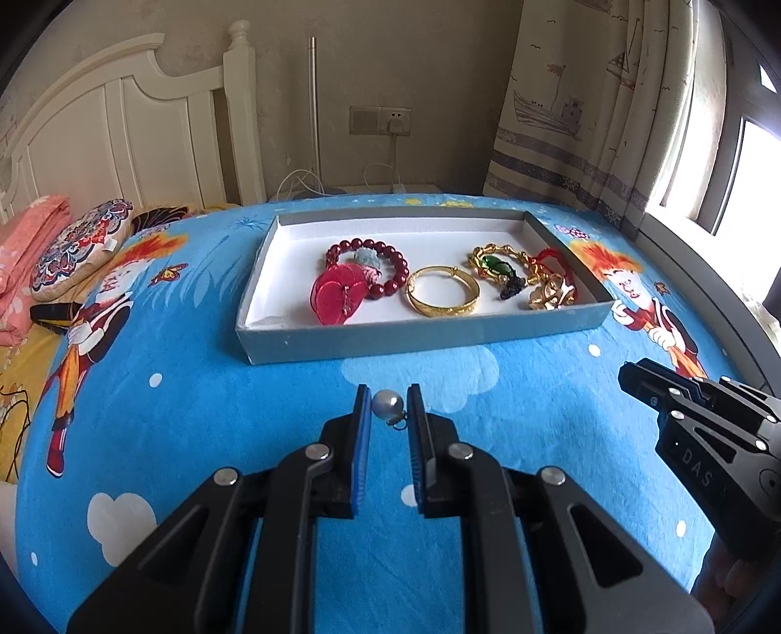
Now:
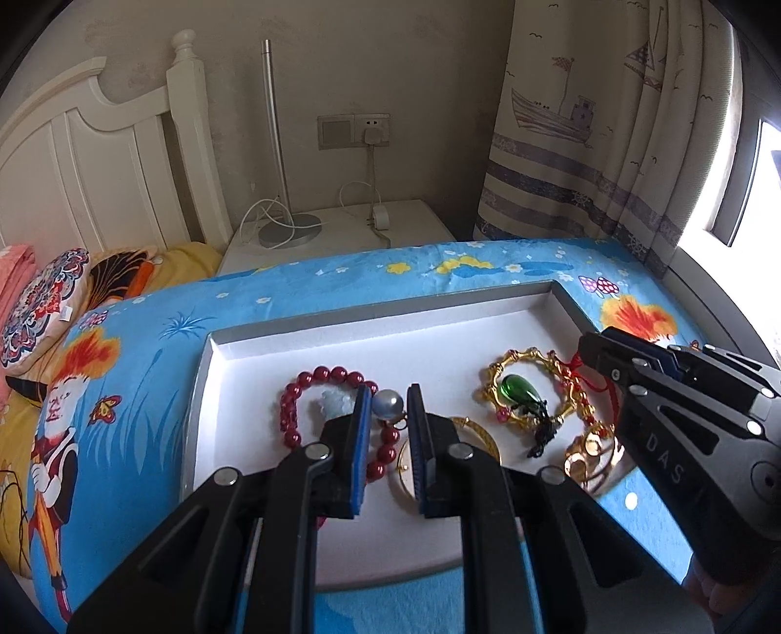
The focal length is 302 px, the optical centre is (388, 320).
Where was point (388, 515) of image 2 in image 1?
[398, 315]
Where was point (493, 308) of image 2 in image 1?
[480, 225]
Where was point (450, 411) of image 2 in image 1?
[444, 269]
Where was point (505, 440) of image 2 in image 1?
[484, 286]
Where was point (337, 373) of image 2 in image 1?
[367, 243]
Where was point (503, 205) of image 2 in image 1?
[502, 185]
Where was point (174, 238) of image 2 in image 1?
[212, 199]
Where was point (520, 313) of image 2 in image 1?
[501, 233]
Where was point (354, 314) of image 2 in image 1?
[382, 212]
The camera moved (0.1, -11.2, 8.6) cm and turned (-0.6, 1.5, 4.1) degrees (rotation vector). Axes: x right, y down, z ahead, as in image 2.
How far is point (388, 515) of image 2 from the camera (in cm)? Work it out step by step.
In image 1: (398, 315)
Lens distortion: too large to triangulate
Depth by eye ≈ 13.8 cm
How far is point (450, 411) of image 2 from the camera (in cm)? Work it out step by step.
In image 1: (444, 269)
Lens distortion: small
Without the rotation = (444, 269) rotated by (0.6, -1.5, -4.1) degrees = (432, 262)
Shift in y = 262 − 411 = -149 px
Pixels from centre = 262 − 320 = -58 px
Depth = (focal length × move down − pixels from centre × move ahead) / shift = (302 × (-11.2) − (-58) × 8.6) / (-149) = (-3382.4 − (-498.8)) / (-149) = -2883.6 / (-149) = 19.4 cm
